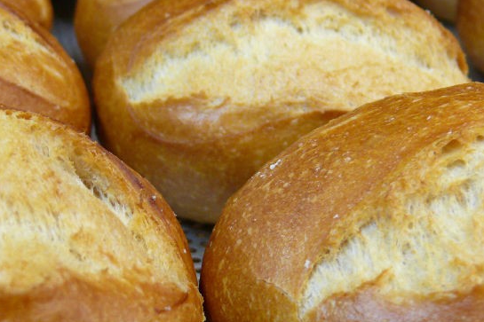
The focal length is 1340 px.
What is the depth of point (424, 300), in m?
0.291
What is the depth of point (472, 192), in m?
0.302
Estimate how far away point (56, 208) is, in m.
0.289
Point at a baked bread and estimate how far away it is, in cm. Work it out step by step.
Position in the image: (255, 75)
Opposite edges: (99, 124), (435, 21)
Apparent span = sqrt((435 - 99)**2 + (124 - 21)**2) = 351 px
True span ~ 10.0 cm
Depth = focal length * true span / apparent span = 1340 * 10.0 / 351 = 38.2 cm
